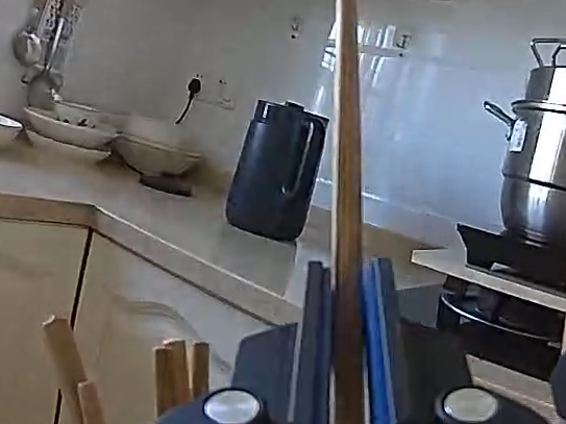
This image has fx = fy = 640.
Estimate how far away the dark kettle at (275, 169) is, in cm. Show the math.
Physical span: about 13.7 cm
Opposite edges: (238, 160), (315, 179)
Span in pixels = sqrt((315 - 238)^2 + (179 - 160)^2) = 79 px
Distance = focal length * physical span / span in pixels = 640 * 13.7 / 79 = 111.0 cm
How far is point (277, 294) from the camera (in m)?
0.73
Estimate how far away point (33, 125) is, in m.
1.27
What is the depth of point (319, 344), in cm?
9.5
